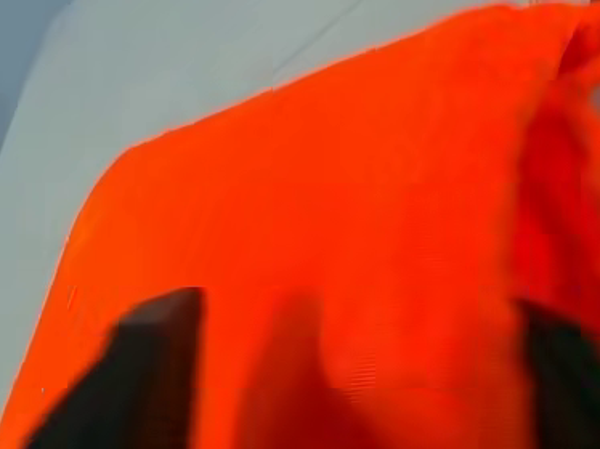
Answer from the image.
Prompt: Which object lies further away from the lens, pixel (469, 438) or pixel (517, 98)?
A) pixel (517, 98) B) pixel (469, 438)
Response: A

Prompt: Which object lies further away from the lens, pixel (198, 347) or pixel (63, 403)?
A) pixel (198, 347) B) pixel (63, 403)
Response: A

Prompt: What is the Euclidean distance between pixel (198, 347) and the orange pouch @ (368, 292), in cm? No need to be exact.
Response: 3 cm

